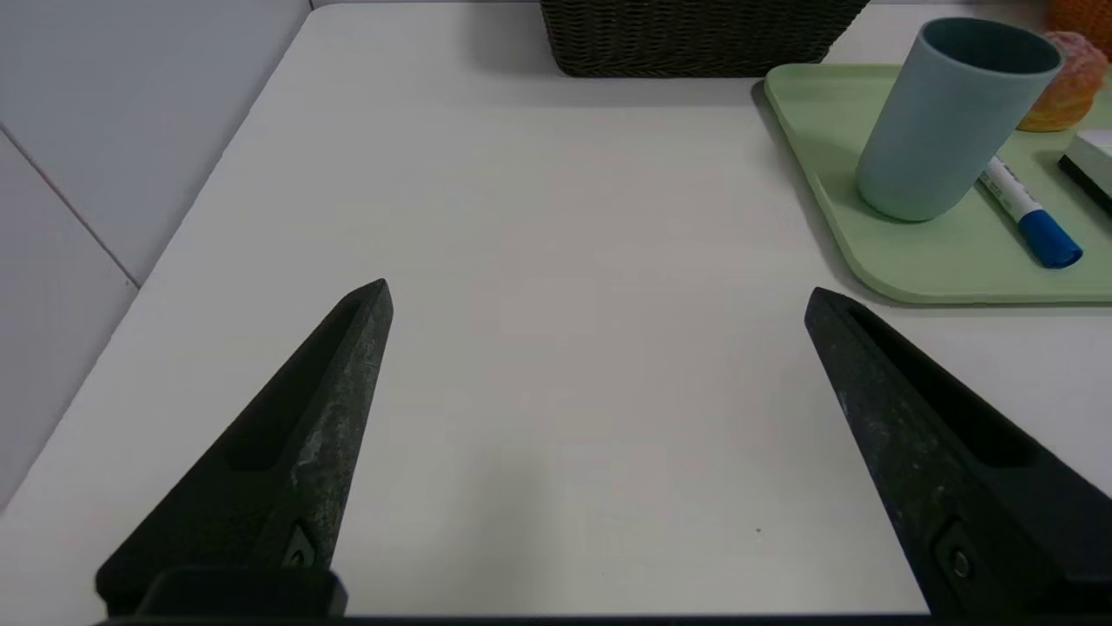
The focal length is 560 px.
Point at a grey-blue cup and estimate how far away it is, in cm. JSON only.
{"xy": [975, 101], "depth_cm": 29.2}
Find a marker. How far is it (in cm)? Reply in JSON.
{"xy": [1055, 250], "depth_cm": 33.0}
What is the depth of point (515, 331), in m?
0.31
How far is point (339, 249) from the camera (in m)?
0.35
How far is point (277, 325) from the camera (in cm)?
31.2
